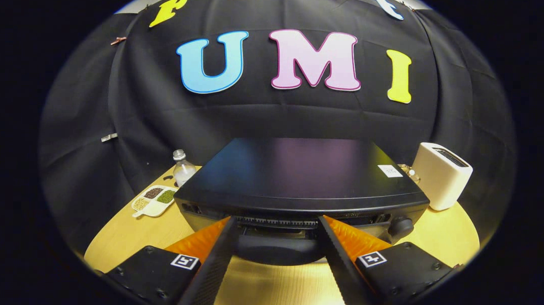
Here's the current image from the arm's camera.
### What distance separates pixel <340, 223> from the white divided tray at pixel <154, 201>? Write numbers in words.
Five hundred ten millimetres.

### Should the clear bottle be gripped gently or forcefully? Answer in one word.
Gently

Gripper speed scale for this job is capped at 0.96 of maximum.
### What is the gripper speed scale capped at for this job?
0.96 of maximum

### For this image, determine the depth of pixel <378, 97>. Write numbers in words.
Five hundred sixty-three millimetres.

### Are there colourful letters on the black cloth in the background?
Yes, colourful letters are attached to the black cloth.

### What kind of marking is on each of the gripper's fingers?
Each one has a square black-and-white marker tag on it.

